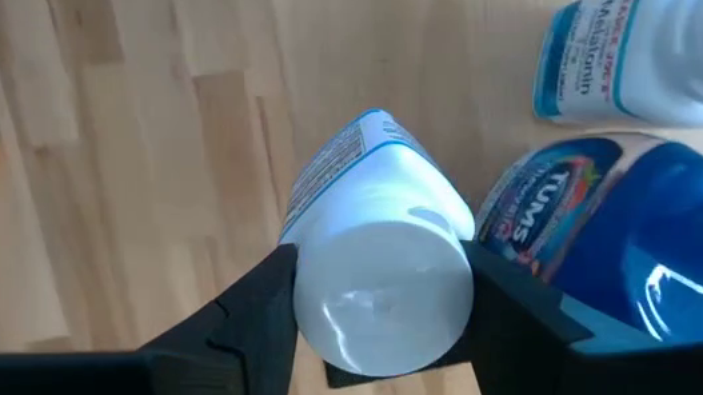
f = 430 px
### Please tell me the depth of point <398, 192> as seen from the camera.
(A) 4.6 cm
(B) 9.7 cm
B

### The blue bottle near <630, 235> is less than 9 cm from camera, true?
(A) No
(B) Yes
A

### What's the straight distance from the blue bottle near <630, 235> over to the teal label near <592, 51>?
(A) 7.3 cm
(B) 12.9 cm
A

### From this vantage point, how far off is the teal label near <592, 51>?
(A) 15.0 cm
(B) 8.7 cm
A

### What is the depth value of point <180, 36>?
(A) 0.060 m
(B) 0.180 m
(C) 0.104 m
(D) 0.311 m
D

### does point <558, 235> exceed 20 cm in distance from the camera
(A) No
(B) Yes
A

